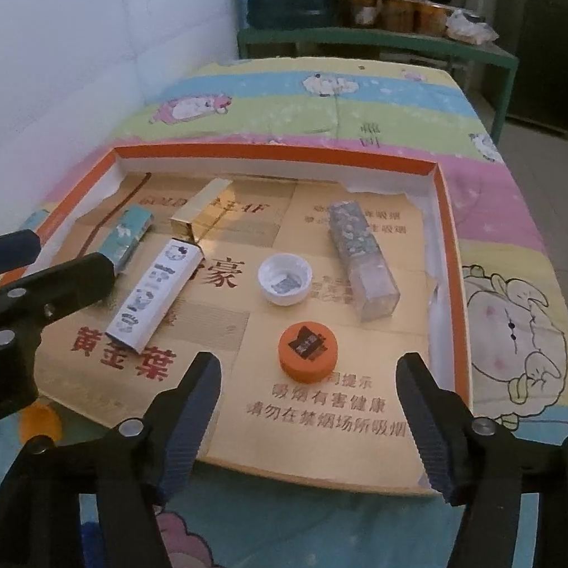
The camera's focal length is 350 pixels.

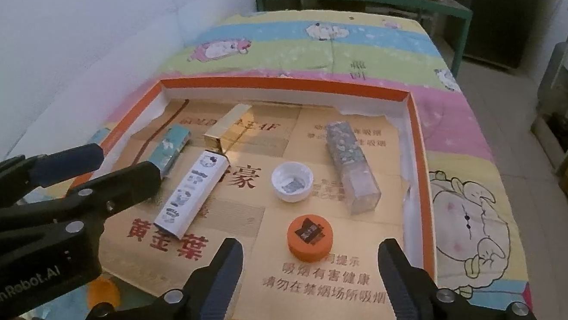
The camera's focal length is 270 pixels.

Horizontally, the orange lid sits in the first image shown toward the left.
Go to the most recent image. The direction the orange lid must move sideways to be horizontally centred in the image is right.
